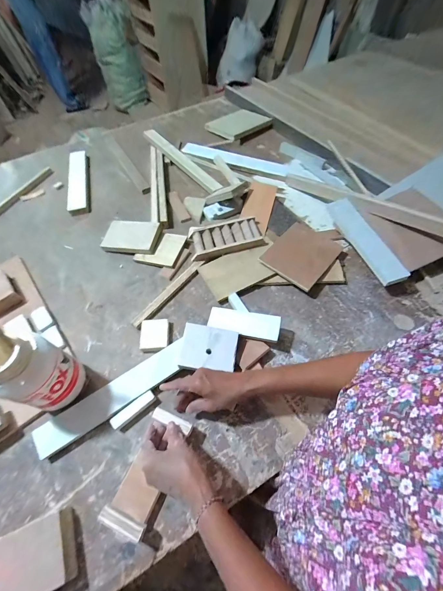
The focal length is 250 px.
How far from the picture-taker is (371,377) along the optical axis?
0.989 ft

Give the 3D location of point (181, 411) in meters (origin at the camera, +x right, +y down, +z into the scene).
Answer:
(-0.072, 0.206, 0.441)

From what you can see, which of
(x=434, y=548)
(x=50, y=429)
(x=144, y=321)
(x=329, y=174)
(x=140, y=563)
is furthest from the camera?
(x=329, y=174)

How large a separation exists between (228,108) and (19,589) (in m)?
1.574

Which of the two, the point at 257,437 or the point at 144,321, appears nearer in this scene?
the point at 257,437

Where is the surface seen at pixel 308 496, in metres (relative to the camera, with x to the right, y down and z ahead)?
(0.096, 0.224, 0.279)

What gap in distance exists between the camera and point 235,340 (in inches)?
18.63

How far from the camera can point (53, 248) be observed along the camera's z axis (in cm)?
67.5

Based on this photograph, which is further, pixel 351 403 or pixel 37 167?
pixel 37 167

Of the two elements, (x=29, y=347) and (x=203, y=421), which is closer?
(x=29, y=347)

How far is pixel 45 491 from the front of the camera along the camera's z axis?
0.380 meters

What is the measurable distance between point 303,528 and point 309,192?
0.767 m

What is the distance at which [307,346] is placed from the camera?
51.0 cm

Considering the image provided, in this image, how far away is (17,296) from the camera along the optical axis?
0.559 m

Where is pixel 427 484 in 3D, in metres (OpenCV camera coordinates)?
(0.159, 0.147, 0.199)

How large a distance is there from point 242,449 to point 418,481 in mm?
261

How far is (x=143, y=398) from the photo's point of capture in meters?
0.436

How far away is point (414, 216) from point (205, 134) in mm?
909

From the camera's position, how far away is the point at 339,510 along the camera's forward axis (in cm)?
24.5

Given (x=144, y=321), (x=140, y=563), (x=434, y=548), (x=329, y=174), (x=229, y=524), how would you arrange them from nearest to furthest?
(x=434, y=548) < (x=229, y=524) < (x=140, y=563) < (x=144, y=321) < (x=329, y=174)

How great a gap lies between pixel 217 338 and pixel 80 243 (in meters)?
0.490

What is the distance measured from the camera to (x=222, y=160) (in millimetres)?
851

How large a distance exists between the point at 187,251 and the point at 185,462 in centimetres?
47.0
